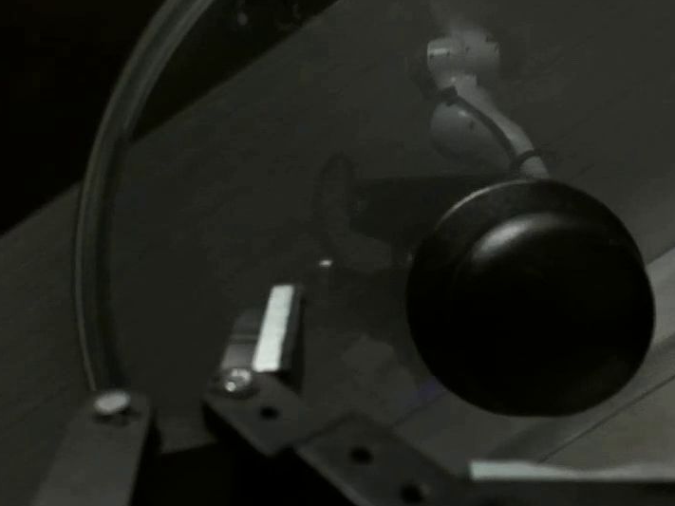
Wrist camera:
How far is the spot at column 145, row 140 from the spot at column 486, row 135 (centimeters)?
About 10 cm.
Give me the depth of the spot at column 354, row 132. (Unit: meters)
About 0.20 m.
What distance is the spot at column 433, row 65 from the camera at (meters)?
About 0.20 m.
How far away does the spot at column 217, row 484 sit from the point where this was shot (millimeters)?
About 115 mm.
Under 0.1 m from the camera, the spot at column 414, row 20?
No.
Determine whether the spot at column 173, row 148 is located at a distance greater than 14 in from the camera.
No.
